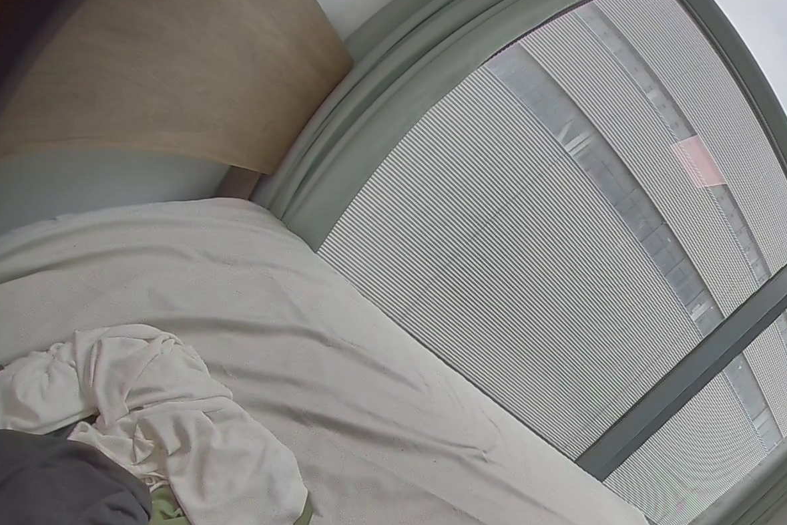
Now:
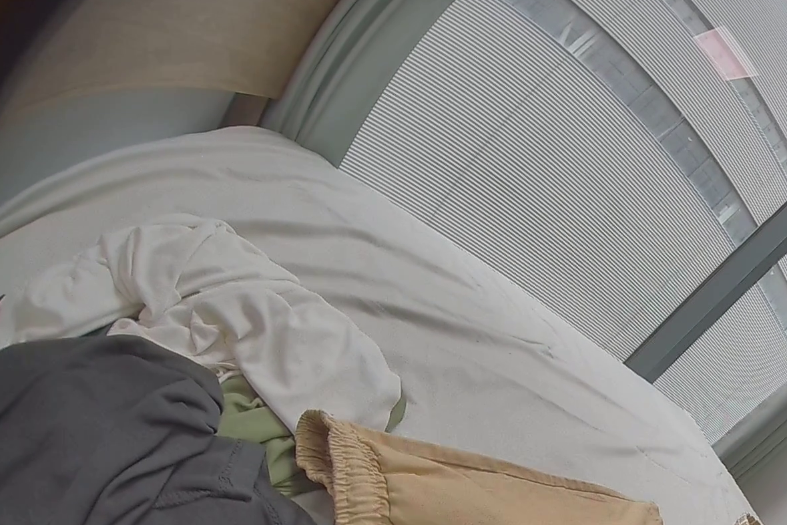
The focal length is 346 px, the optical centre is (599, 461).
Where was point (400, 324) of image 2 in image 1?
[326, 433]
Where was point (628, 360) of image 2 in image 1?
[586, 451]
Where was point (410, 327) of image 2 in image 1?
[336, 436]
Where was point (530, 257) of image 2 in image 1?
[488, 356]
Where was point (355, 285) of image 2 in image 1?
[292, 391]
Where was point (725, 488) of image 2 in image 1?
out of view
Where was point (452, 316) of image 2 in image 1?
[383, 423]
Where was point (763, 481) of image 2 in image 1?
out of view
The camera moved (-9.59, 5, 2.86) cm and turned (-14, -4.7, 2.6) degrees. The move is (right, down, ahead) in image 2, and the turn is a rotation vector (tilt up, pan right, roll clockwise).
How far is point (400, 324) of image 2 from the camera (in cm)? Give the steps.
In image 1: (326, 433)
Lens distortion: too large to triangulate
Depth by eye ≈ 38.0 cm
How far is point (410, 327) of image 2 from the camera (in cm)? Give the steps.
In image 1: (336, 436)
Lens distortion: too large to triangulate
Depth by eye ≈ 39.2 cm
